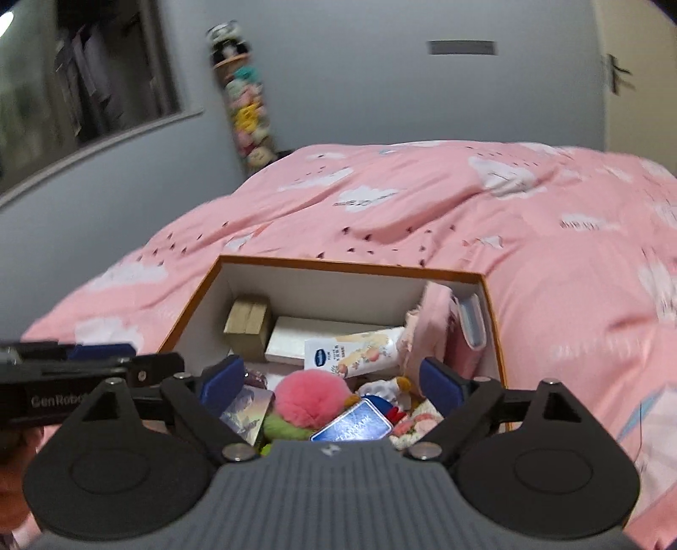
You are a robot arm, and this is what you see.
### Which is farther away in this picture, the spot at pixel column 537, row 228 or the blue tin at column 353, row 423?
the spot at pixel column 537, row 228

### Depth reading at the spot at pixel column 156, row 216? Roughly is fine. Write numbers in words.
one hundred fifty-two centimetres

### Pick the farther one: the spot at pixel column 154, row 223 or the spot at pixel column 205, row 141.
the spot at pixel column 205, row 141

